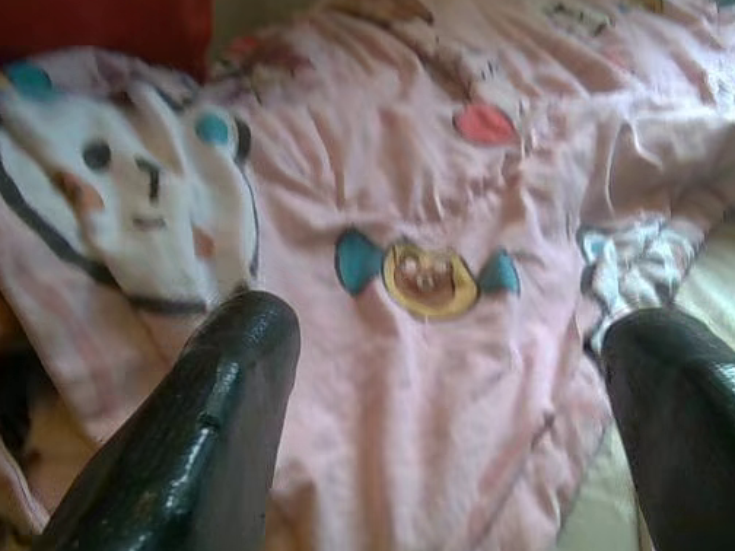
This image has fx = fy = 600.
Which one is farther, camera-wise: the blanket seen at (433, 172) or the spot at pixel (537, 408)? blanket seen at (433, 172)
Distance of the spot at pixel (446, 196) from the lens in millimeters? 496
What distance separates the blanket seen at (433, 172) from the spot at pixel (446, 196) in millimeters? 27
